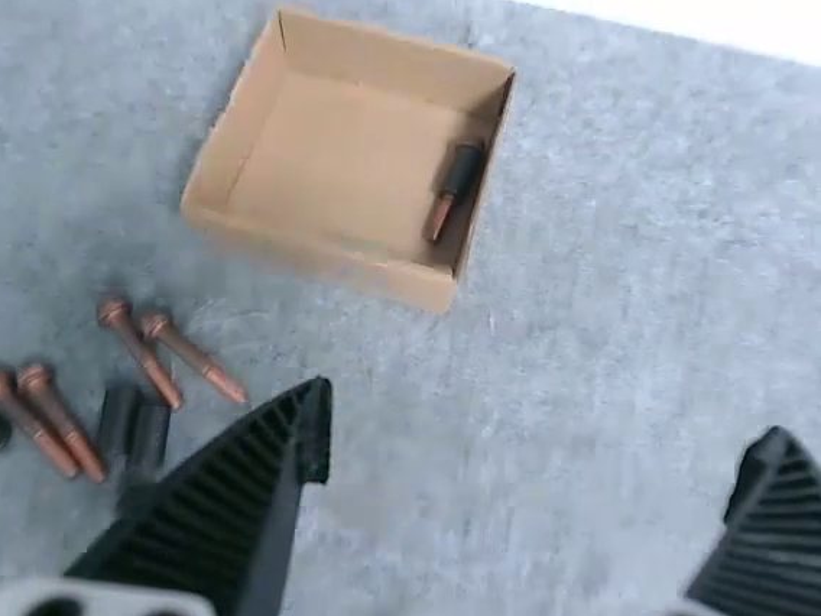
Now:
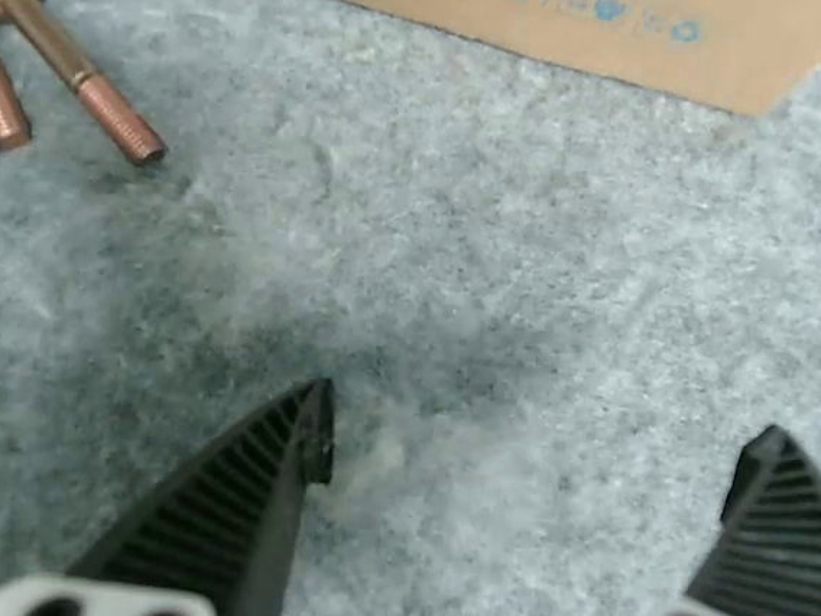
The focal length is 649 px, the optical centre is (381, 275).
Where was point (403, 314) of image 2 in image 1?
[378, 462]
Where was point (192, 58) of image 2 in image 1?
[253, 340]
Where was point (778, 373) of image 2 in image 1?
[567, 460]
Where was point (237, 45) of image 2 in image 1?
[274, 327]
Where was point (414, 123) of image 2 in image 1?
[370, 354]
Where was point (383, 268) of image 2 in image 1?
[365, 439]
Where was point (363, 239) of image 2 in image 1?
[353, 425]
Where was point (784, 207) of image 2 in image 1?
[569, 365]
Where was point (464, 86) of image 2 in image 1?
[394, 326]
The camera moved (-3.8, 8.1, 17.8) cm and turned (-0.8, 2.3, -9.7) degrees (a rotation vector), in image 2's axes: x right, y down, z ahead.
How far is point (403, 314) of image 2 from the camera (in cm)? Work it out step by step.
Match in image 1: (378, 462)
Lens distortion: small
Corrected for the turn = (378, 462) rotated by (0.8, -2.3, 9.7) degrees = (321, 447)
Parallax in y = 447 - 314 = 133 px
Pixels from centre = 447 - 275 = 172 px
Depth = (focal length * move down - pixels from centre * move ahead) / parallax = (649 * 8.1 - 172 * 17.8) / 133 = (5256.9 - 3061.6) / 133 = 2195.3 / 133 = 16.5 cm
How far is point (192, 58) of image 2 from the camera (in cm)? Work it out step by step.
Match in image 1: (253, 340)
Lens distortion: small
Corrected for the turn = (253, 340) rotated by (0.8, -2.3, 9.7) degrees = (218, 307)
Parallax in y = 307 - 58 = 249 px
Pixels from centre = 307 - 275 = 32 px
Depth = (focal length * move down - pixels from centre * move ahead) / parallax = (649 * 8.1 - 32 * 17.8) / 249 = (5256.9 - 569.6) / 249 = 4687.3 / 249 = 18.8 cm
